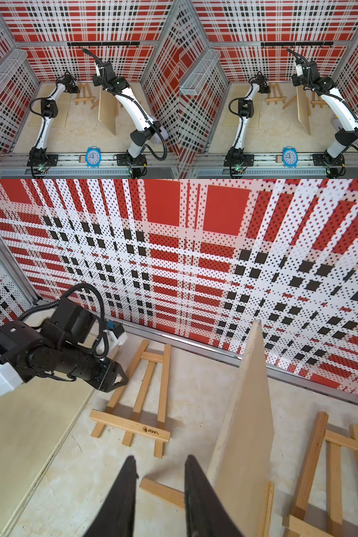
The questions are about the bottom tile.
For the fingers to line up with the wooden easel @ 141,402, the hand should shift 4.4cm left.
Along where the gripper points, the separation between its tips and the wooden easel @ 141,402 is 34.6cm.
